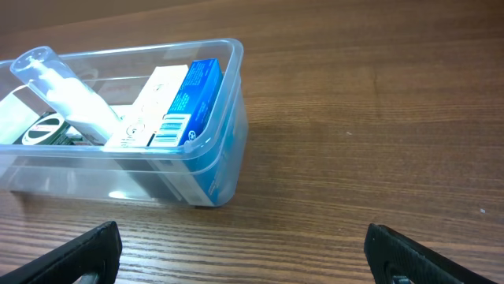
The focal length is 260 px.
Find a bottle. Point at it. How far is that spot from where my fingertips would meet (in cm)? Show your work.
Where the fingertips would meet: pixel (249, 235), depth ~ 9.5 cm
Bottle: pixel (39, 68), depth ~ 18.4 cm
Forward = object depth - fingertip depth = 18.4 - 9.5 = 8.9 cm
Right of the fingertips ~ -15.3 cm
Down from the fingertips ~ -8.8 cm
Straight-line distance = sqrt(forward**2 + right**2 + down**2) = sqrt(8.9**2 + (-15.3)**2 + (-8.8)**2) = 19.8 cm
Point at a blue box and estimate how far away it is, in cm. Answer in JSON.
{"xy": [186, 117], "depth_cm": 19.7}
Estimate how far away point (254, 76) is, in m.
0.357
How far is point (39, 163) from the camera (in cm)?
22.1
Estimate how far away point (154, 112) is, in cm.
21.2
